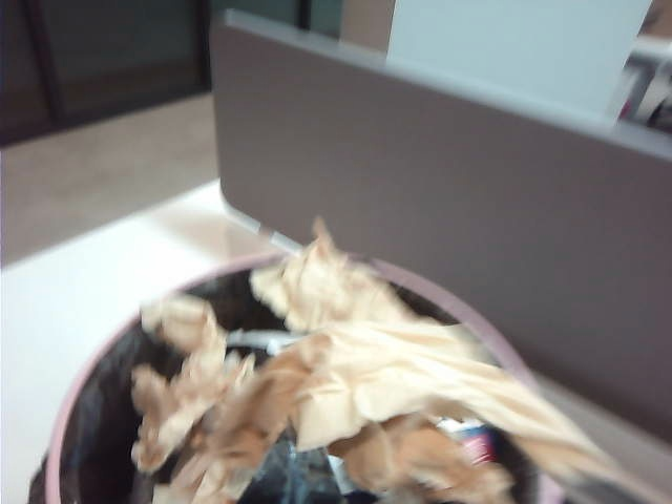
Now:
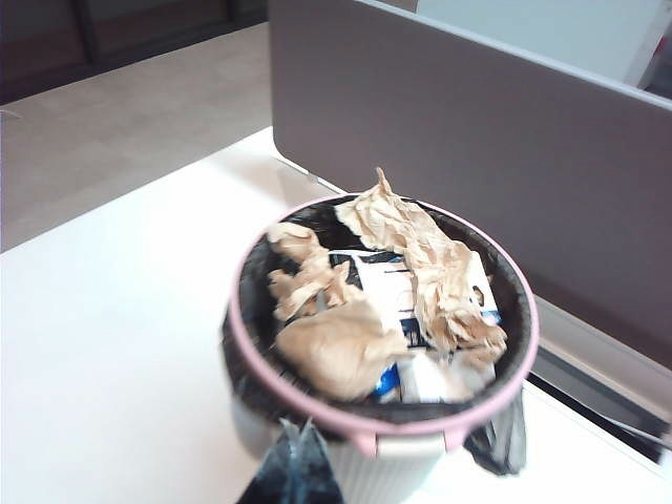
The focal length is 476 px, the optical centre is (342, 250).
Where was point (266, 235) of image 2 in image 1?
[141, 322]
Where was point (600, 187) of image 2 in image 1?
[603, 245]
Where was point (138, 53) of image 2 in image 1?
[105, 112]
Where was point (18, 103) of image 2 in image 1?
out of view
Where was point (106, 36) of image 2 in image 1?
[72, 94]
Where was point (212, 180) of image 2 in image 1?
[145, 238]
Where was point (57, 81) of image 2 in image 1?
[17, 139]
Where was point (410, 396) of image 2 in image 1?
out of view
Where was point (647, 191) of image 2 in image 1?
[664, 250]
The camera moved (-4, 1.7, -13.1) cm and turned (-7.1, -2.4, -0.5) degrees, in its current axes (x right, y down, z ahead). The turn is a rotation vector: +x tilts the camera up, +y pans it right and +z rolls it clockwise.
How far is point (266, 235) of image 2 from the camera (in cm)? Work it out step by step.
Same point in image 1: (141, 322)
Lens distortion: small
With the camera's turn undone = (141, 322) rotated by (7.1, 2.4, 0.5) degrees = (166, 260)
Parallax in x = 166 − 266 = -100 px
Pixels from centre = 166 − 342 = -176 px
Depth = (focal length × move right − pixels from centre × move ahead) ÷ parallax = (476 × (-4) − (-176) × (-13.1)) ÷ (-100) = (-1904 − 2305.6) ÷ (-100) = -4209.6 ÷ (-100) = 42.1 cm
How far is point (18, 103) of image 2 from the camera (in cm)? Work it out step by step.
Same point in image 1: out of view, so can't triangulate
Depth by eye ≈ 252.3 cm
